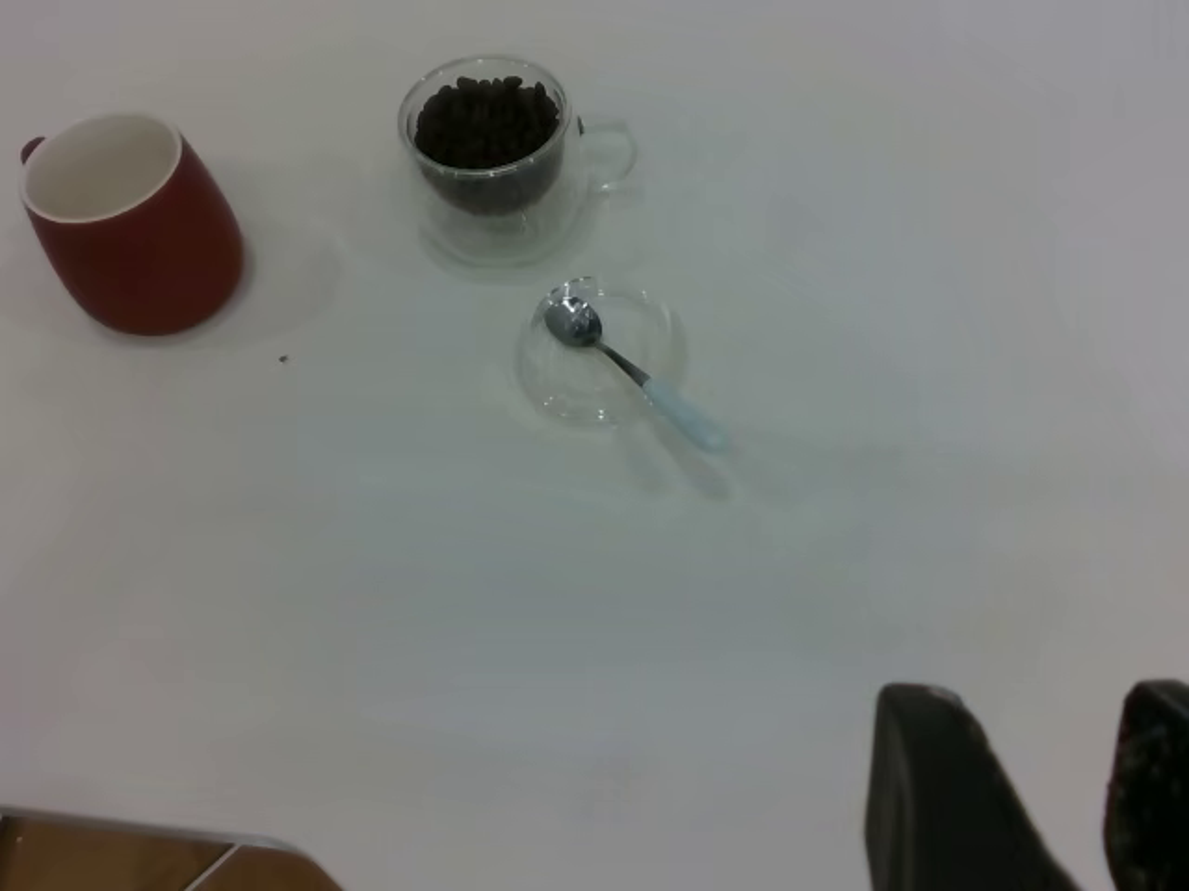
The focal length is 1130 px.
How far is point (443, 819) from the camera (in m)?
0.454
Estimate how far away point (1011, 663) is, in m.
0.472
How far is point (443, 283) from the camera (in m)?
0.597
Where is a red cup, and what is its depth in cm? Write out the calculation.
Location: (134, 227)
Opposite edges: (50, 265), (216, 182)
Size in the image = √((216 - 50)² + (265 - 182)²) = 186 px
Physical size ≈ 9.0 cm
Distance = focal length × physical size / size in the image = 1130 × 9.0 / 186 = 54.7 cm
